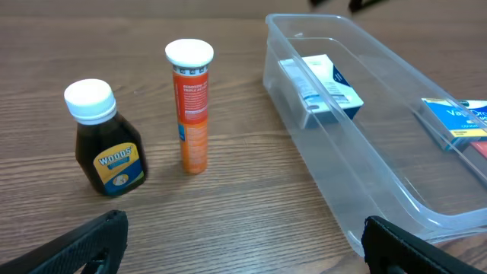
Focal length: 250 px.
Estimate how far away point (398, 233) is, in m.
0.076
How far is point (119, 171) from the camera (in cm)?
21.5
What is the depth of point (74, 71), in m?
0.365
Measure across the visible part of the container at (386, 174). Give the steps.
Physical size ≈ 15.9 cm
Edge pixels: (305, 161), (442, 89)
Apparent size = sqrt((442 - 305)^2 + (161 - 89)^2) = 155 px
